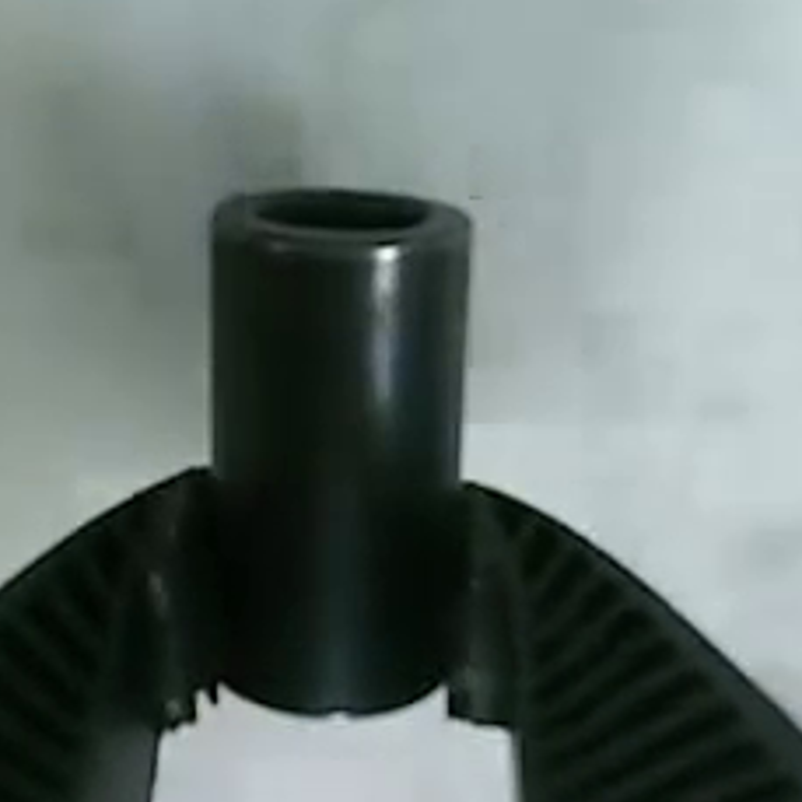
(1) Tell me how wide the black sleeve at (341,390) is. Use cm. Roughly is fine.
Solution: 2 cm
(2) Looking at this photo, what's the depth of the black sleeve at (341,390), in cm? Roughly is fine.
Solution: 11 cm
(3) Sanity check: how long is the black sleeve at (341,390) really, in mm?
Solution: 39 mm
